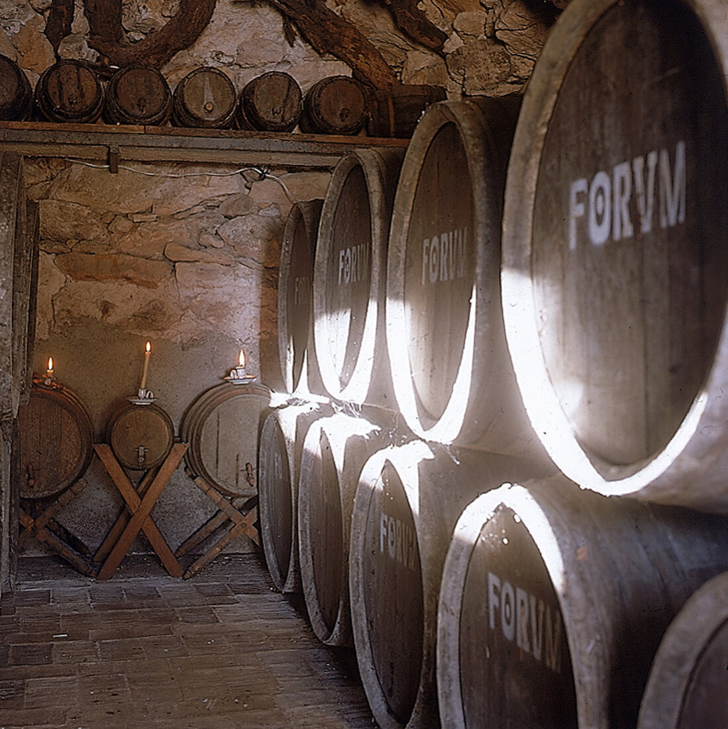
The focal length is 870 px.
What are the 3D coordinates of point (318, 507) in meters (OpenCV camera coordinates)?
(-0.18, 0.56, 3.42)

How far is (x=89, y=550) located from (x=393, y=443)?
10.0 feet

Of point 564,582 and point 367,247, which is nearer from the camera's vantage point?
point 564,582

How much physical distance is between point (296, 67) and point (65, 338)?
2.08 m

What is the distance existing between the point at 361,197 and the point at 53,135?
2293 mm

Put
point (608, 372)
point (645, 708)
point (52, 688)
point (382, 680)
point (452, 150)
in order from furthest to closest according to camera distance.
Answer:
point (52, 688), point (382, 680), point (452, 150), point (608, 372), point (645, 708)

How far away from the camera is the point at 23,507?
4.86 meters

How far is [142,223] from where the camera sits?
5.07 meters

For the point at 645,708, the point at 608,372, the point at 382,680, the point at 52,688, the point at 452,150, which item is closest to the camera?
the point at 645,708

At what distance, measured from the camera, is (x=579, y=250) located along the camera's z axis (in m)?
1.43

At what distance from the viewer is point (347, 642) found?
3.17 metres

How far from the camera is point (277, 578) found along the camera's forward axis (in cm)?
444

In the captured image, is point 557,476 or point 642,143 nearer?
point 642,143

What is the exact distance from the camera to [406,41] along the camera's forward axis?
17.0 feet

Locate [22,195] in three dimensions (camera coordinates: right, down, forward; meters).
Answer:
(-1.48, -0.73, 3.77)

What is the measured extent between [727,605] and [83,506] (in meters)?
4.51

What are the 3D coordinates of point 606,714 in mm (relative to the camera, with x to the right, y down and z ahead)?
(343, 495, 1233)

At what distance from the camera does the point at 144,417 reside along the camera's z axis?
189 inches

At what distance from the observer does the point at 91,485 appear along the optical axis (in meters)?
5.02

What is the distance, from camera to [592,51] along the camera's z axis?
141 cm

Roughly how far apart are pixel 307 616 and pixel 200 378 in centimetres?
179

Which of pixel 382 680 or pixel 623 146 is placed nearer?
pixel 623 146

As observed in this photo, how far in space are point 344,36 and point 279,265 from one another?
4.54 ft
